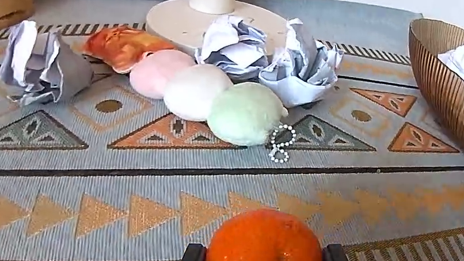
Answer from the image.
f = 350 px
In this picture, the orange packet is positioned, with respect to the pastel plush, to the left.
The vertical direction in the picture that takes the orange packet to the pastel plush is down.
